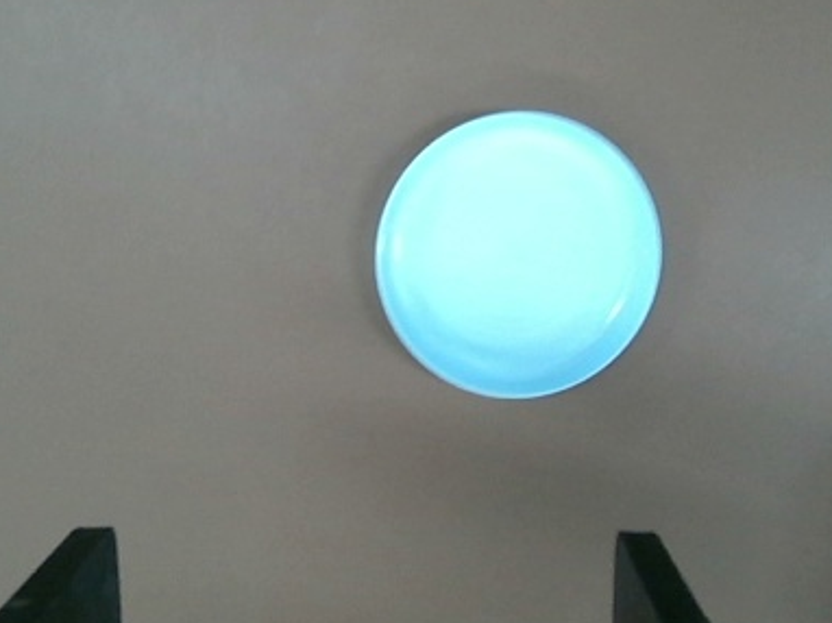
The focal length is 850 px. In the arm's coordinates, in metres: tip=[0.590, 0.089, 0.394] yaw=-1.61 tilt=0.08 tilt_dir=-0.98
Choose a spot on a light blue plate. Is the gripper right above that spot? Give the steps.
Light blue plate: pixel (517, 251)
Spot straight below the gripper: (363, 330)
Gap right in the image ≈ 0.102 m
Gap up in the image ≈ 0.051 m
Image right, in the arm's axes = (cos(yaw), sin(yaw)) = (cos(-1.61), sin(-1.61)) = (-0.039, -0.999)
Image up, in the arm's axes = (-sin(yaw), cos(yaw)) = (0.999, -0.039)
Move = gap right × image right + gap up × image up = 0.102 × (-0.039, -0.999) + 0.051 × (0.999, -0.039) = (0.047, -0.104) m
Target = tip + move = (0.590, 0.089) + (0.047, -0.104) = (0.637, -0.015) m
Length of the move = √(0.047² + (-0.104)²) = 0.114 m
Lined up (within 0.02 m)? 0.114 ≥ 0.02, so no
